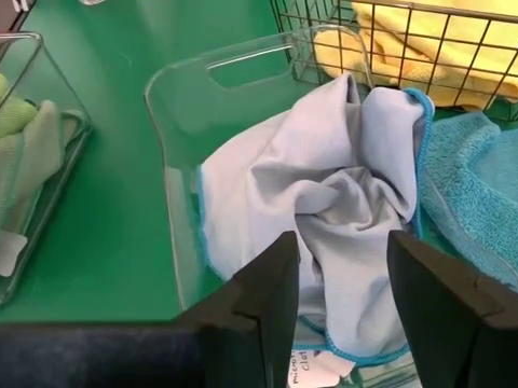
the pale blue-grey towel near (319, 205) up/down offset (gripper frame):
33 mm down
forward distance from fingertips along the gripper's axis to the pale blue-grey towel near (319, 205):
121 mm
